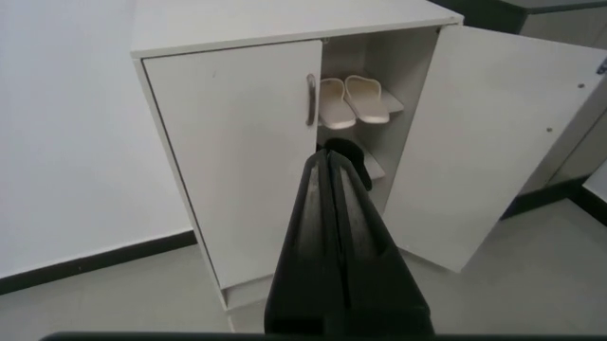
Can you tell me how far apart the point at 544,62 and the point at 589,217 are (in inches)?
41.83

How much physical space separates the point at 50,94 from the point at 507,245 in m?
1.307

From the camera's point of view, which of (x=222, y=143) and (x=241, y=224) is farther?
(x=241, y=224)

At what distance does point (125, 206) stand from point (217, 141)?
1.652 ft

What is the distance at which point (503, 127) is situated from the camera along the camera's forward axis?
534 mm

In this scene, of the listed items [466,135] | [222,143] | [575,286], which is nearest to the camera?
[222,143]

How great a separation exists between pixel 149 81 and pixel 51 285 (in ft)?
2.765

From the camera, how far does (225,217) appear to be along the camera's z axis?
572mm

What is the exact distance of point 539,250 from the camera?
1031mm

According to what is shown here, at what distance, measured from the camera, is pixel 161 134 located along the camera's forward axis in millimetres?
416

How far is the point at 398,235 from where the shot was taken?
2.689ft

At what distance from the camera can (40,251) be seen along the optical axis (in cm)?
81.7

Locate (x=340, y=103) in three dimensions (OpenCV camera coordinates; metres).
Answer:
(0.074, -0.141, 0.616)

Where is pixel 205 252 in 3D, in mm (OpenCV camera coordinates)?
(-193, 153, 613)

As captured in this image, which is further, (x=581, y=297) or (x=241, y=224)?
(x=581, y=297)

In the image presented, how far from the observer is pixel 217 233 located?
23.46 inches

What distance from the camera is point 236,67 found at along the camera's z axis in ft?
1.298

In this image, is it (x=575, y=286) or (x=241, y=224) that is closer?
(x=241, y=224)

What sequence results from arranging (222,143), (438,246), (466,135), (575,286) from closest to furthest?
(222,143)
(466,135)
(438,246)
(575,286)

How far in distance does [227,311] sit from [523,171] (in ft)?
2.524

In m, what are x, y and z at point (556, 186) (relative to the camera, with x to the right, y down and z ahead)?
(0.910, 0.040, 1.114)

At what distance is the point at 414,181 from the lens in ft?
2.263

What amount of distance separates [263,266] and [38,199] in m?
0.545
